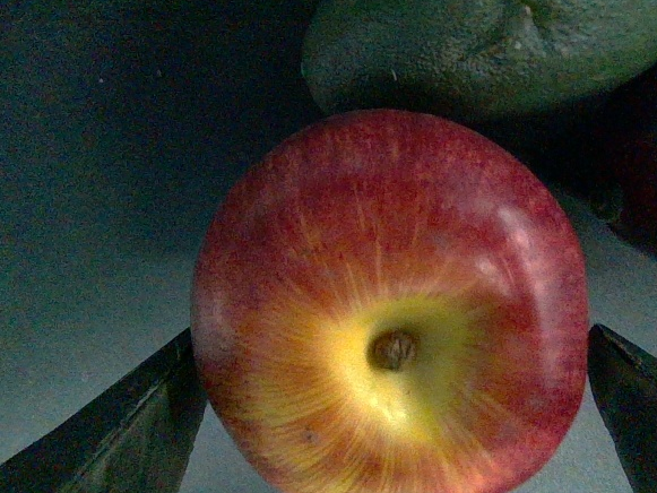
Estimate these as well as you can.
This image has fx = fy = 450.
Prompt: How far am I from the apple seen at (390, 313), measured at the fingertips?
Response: About 3.3 cm.

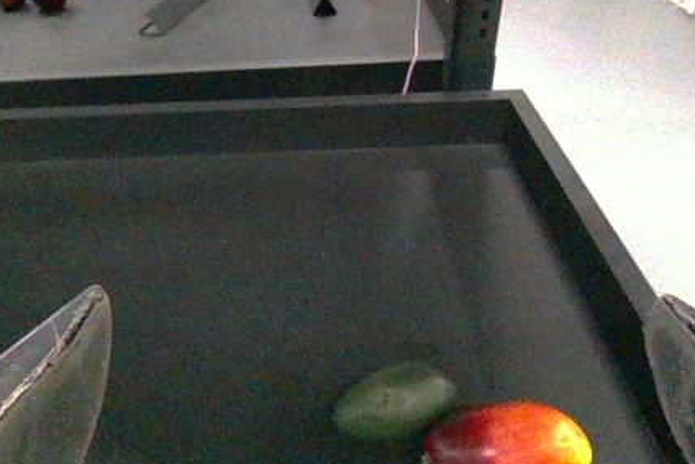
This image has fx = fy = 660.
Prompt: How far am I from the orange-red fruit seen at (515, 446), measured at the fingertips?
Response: About 42.1 cm.

